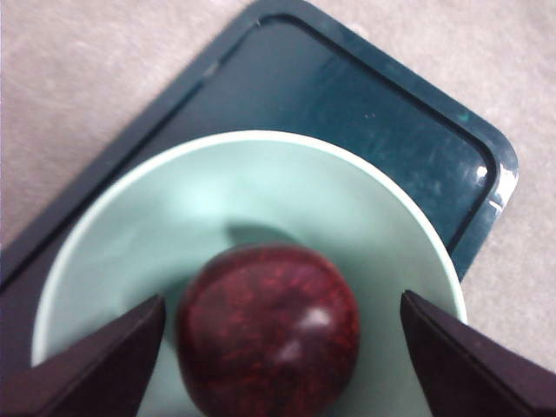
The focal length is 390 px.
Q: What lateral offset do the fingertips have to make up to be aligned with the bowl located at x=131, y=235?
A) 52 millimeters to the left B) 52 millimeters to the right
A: A
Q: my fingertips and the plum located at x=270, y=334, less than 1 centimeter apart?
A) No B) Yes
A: A
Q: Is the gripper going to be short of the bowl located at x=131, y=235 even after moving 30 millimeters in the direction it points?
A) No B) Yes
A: A
